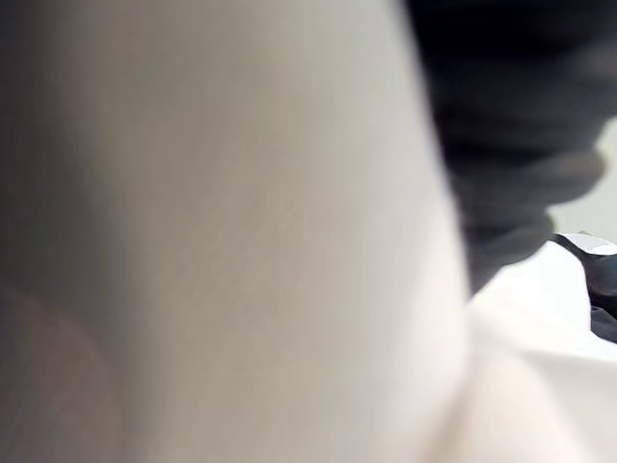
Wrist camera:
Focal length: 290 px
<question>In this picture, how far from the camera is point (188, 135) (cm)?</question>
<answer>6.8 centimetres</answer>
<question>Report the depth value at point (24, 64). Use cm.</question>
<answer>4.4 centimetres</answer>
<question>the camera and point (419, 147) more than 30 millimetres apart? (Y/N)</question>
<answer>Y</answer>
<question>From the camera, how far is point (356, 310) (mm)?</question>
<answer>62 millimetres</answer>
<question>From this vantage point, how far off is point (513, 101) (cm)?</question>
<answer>6.6 centimetres</answer>
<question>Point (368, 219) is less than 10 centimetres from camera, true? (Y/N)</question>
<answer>Y</answer>
